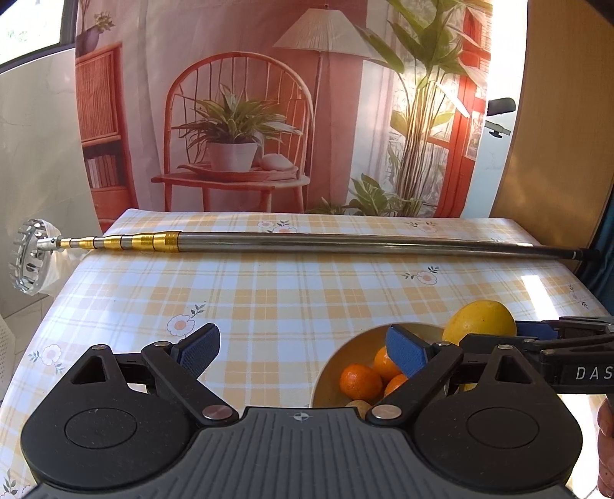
Q1. Say the depth of the plaid tablecloth at (x=268, y=291).
A1. The depth is 13.4 inches.

Q2. Is the held yellow fruit at (x=480, y=320) nearer the camera than the pale bowl at (x=345, y=347), or is it the reverse?
A2. I'd say the held yellow fruit.

Q3. How far is the plaid tablecloth at (x=268, y=291) away from the long telescopic metal pole at (x=345, y=243)?
A3. Somewhere around 5.2 inches.

Q4. depth of the long telescopic metal pole at (x=345, y=243)
A4. About 15.8 inches.

Q5. Which of pixel (x=128, y=358) and pixel (x=461, y=234) is at the front, depth-wise?
A5. Pixel (x=128, y=358), by the look of it.

Q6. How far is pixel (x=400, y=402) from where the picture was taken?
A6. Roughly 2.5 inches from the viewpoint.

Q7. Can you tell me whether pixel (x=114, y=383) or pixel (x=284, y=196) is closer to the camera?
A7. Pretty sure it's pixel (x=114, y=383).

